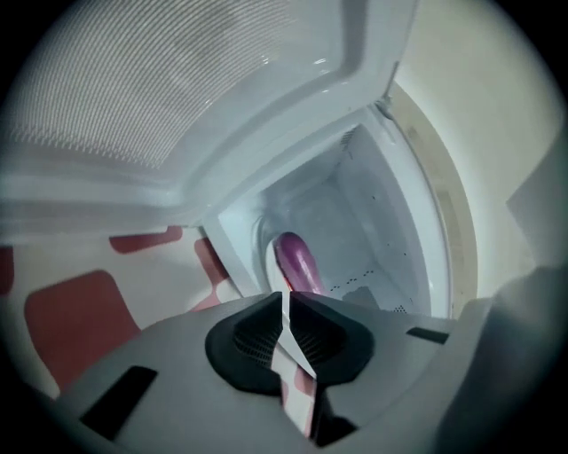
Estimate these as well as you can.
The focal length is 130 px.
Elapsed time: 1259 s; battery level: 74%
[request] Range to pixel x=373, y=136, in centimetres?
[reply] 10
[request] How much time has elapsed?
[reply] 1259 s
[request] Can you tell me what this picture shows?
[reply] A gripper points toward an open white box-like compartment, possibly a microwave, with a purple eggplant-like object inside.
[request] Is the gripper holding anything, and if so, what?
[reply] Nothing that can be clearly seen
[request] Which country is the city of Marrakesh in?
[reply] Marrakesh is in Morocco.
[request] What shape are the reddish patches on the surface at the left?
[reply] Roughly rectangular with rounded corners
